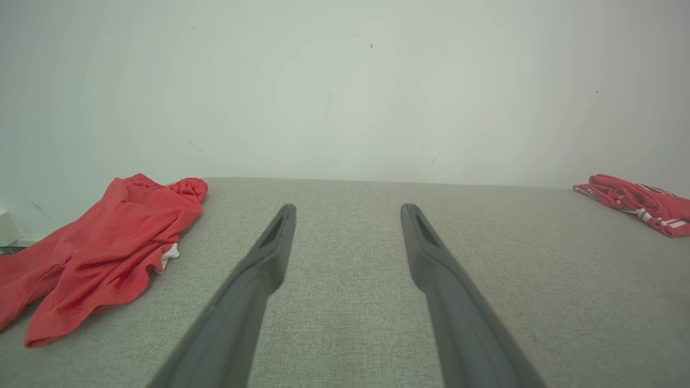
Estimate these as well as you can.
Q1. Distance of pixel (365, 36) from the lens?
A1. About 0.528 metres from the camera.

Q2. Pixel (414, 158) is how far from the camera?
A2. I'd estimate 0.646 metres.

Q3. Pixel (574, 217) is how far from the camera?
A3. Approximately 0.393 metres.

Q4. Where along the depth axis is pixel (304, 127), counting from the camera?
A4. Somewhere near 0.601 metres.

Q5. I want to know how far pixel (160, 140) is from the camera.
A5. Close to 0.591 metres.

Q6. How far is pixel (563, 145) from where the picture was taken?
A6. It's roughly 0.650 metres from the lens.

